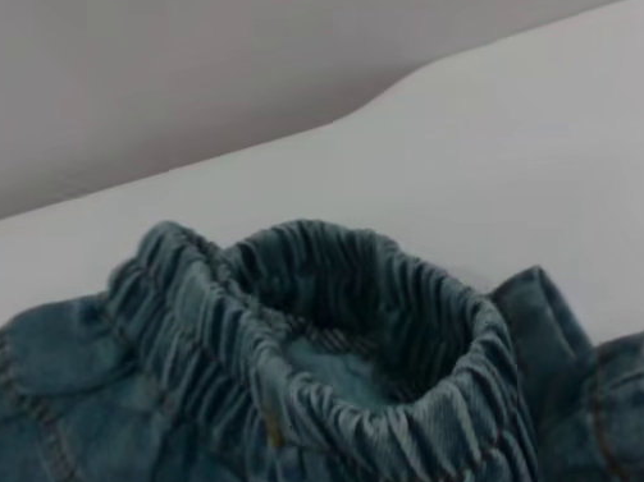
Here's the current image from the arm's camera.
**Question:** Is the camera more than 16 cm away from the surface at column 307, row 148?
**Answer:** yes

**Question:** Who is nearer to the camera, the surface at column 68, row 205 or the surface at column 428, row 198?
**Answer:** the surface at column 428, row 198

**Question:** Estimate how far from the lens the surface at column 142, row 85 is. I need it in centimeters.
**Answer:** roughly 43.8 cm

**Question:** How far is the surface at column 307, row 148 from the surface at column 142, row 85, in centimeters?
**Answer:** roughly 10.8 cm

